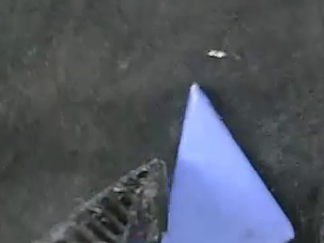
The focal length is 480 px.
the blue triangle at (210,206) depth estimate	14.0cm
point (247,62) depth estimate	13.5cm
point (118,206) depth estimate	11.2cm
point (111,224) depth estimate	10.6cm
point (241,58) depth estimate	13.5cm
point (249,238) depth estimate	14.0cm
